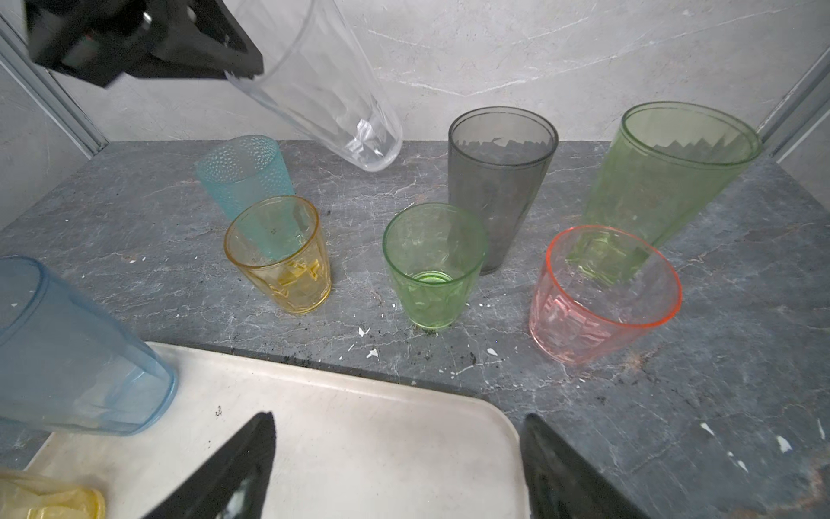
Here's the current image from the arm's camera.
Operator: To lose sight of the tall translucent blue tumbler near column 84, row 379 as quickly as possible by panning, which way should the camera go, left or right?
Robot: right
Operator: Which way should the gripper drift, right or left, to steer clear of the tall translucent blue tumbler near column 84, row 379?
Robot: right
